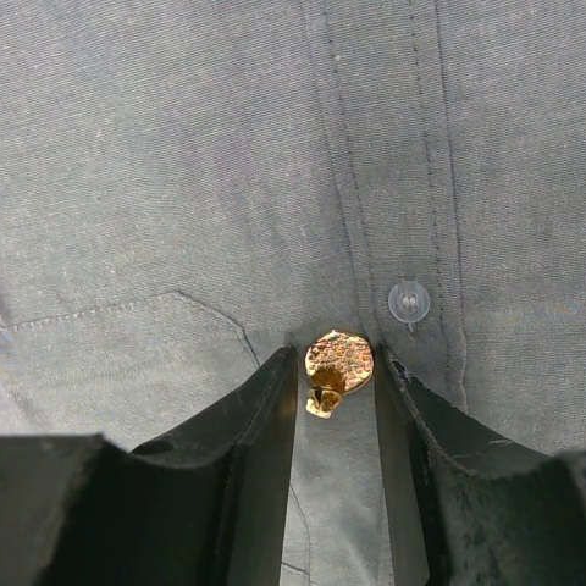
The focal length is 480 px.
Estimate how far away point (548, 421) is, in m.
0.13
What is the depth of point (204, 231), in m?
0.13
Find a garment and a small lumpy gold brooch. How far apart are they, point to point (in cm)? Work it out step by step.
Garment: at (189, 188), depth ≈ 12.7 cm
Small lumpy gold brooch: at (338, 360), depth ≈ 14.0 cm
Difference across the image ≈ 6.1 cm
Depth difference = 14.0 - 12.7 = 1.3 cm
Total distance = √(difference across the image² + depth difference²) = √(6.1² + 1.3²) = 6.2 cm
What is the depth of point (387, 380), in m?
0.12
